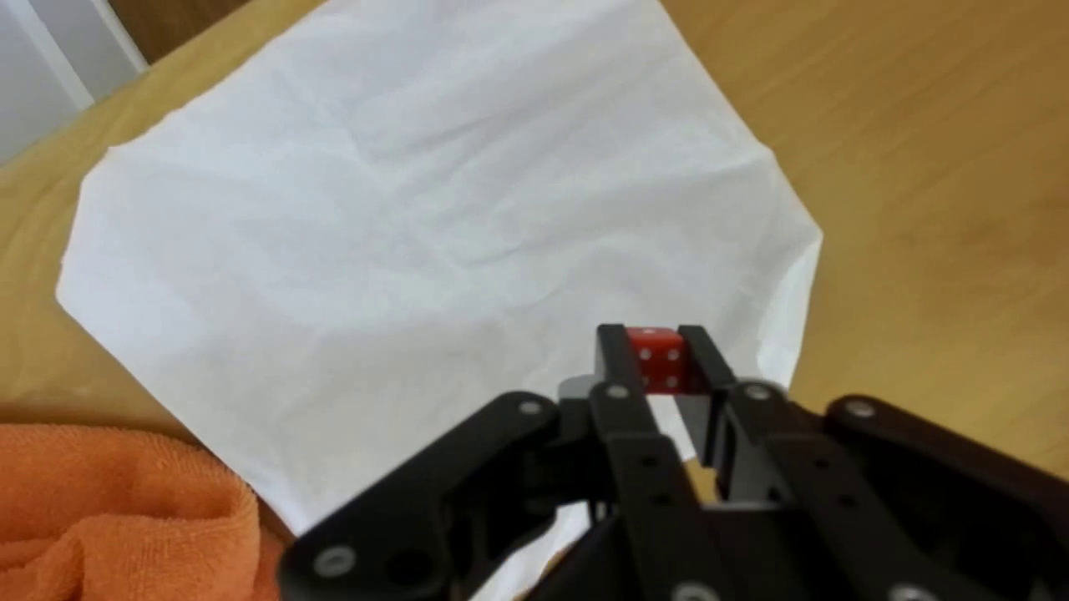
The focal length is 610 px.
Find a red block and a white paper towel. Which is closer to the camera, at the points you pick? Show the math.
Red block: pixel (662, 360), depth ≈ 15.6 cm
White paper towel: pixel (401, 217), depth ≈ 19.9 cm
Compare the depths: 15.6 < 19.9
Closer to the camera: red block
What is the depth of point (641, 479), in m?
0.092
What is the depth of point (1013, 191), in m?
0.203
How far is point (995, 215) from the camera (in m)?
0.205
